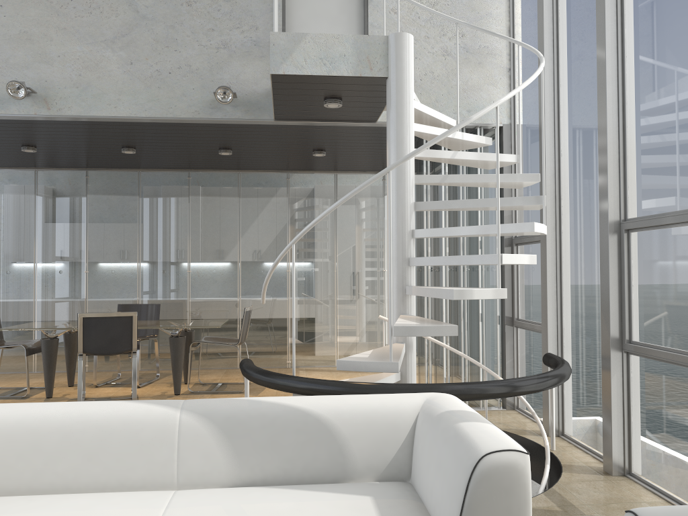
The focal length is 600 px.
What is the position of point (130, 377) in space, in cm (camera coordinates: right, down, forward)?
(-268, 150, 747)

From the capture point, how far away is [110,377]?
24.5 feet

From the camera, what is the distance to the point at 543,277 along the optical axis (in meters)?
4.76

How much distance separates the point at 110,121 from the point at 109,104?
222 millimetres

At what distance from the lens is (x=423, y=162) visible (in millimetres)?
5622

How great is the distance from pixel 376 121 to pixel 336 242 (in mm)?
2967

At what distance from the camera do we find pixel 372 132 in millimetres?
5928

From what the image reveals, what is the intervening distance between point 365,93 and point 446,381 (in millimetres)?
2767

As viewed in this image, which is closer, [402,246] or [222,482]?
[222,482]

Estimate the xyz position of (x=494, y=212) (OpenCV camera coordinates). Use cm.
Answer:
(144, -43, 570)

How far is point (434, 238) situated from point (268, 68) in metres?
2.24

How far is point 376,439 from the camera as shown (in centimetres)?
265

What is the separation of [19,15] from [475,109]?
4.18 meters

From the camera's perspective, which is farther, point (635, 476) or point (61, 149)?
point (61, 149)

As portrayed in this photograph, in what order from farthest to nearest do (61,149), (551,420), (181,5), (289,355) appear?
1. (289,355)
2. (61,149)
3. (181,5)
4. (551,420)

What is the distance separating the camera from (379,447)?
2641mm

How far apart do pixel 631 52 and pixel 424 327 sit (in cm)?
221

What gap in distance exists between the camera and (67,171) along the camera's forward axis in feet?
26.0

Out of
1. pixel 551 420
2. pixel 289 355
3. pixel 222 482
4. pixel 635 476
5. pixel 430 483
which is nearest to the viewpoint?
pixel 430 483

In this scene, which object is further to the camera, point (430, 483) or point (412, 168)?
point (412, 168)

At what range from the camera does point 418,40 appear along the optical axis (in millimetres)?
5595

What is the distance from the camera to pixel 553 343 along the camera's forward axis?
4.70 meters

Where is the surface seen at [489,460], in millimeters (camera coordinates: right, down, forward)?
(486, 676, 1989)
